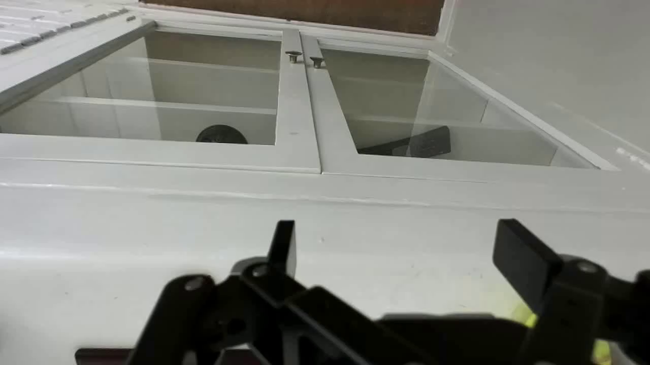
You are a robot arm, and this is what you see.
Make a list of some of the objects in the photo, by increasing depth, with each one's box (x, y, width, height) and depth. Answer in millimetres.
1. white glass-door cabinet: [0, 13, 320, 160], 605 mm
2. white glass-door cabinet: [302, 34, 336, 154], 797 mm

